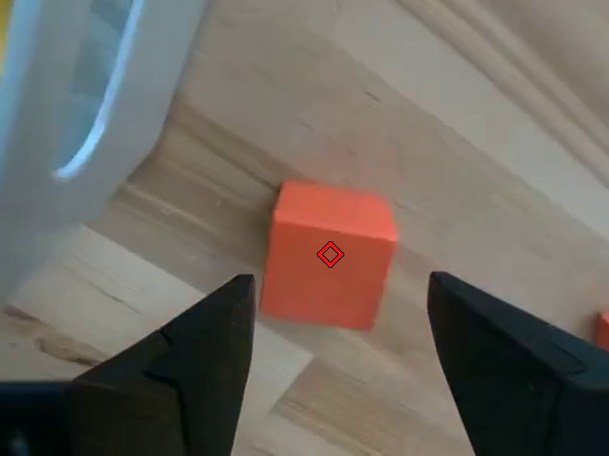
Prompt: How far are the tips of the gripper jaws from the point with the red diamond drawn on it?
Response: 0.4 inches

